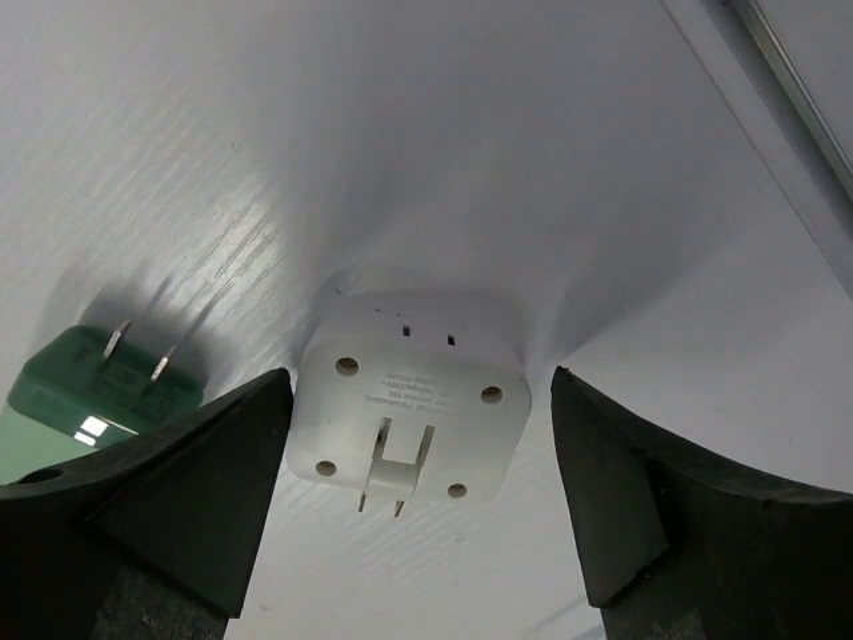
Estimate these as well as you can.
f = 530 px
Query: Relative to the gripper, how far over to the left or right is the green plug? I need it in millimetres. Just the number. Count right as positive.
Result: -80
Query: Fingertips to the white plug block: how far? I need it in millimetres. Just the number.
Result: 19
